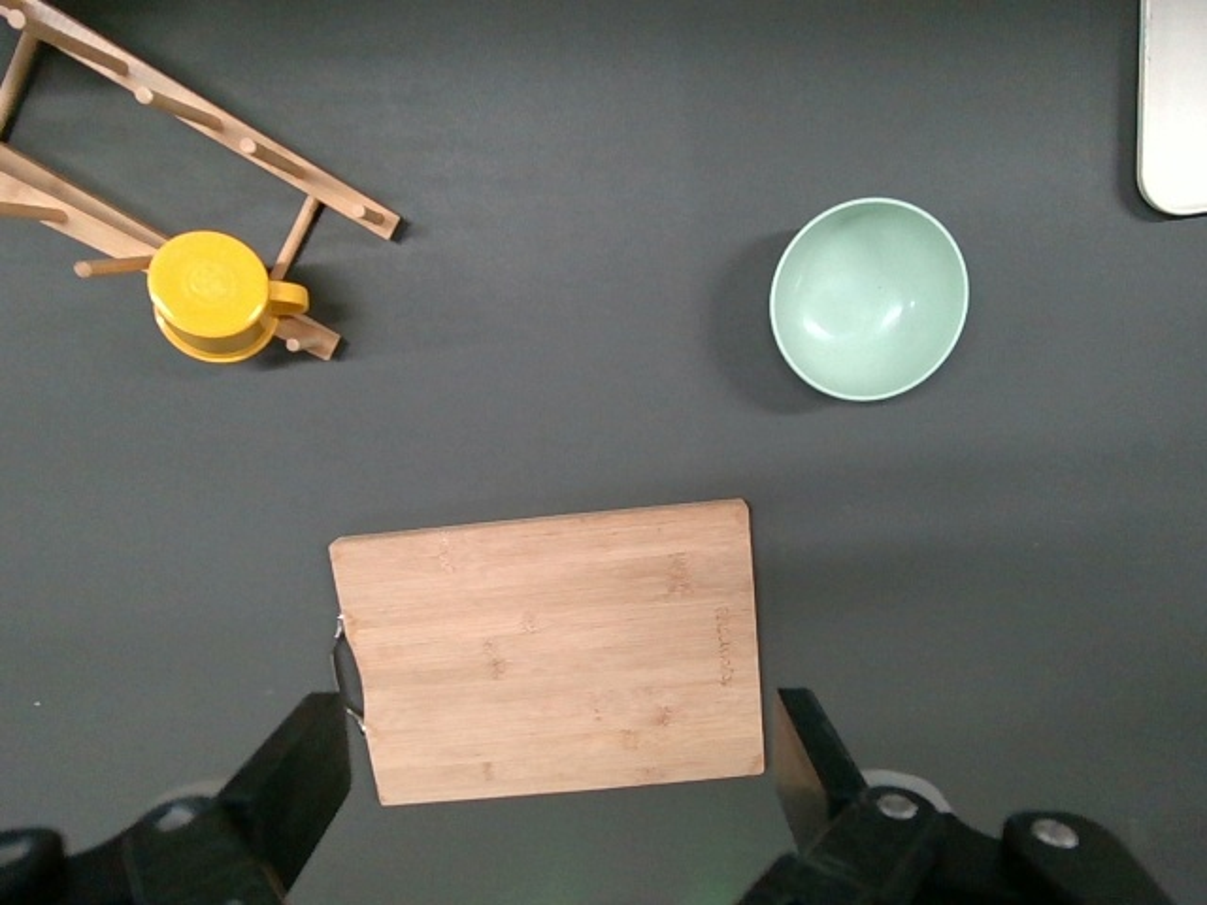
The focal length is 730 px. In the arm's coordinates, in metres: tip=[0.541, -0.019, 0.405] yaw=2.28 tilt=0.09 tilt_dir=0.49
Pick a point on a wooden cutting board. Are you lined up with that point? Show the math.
Wooden cutting board: at (568, 651)
Spot straight below the gripper: (607, 445)
Gap right in the image: about -0.034 m
Gap up in the image: about -0.167 m
Image right, in the arm's axes = (cos(yaw), sin(yaw)) = (cos(2.28), sin(2.28)) = (-0.651, 0.759)
Image up, in the arm's axes = (-sin(yaw), cos(yaw)) = (-0.759, -0.651)
Move = gap right * image right + gap up * image up = -0.034 * (-0.651, 0.759) + (-0.167) * (-0.759, -0.651) = (0.149, 0.083) m
Target = tip + move = (0.541, -0.019) + (0.149, 0.083) = (0.690, 0.064) m
Distance to move = sqrt(0.149^2 + 0.083^2) = 0.171 m
Lined up (within 0.02 m)? 0.171 >= 0.02, so no
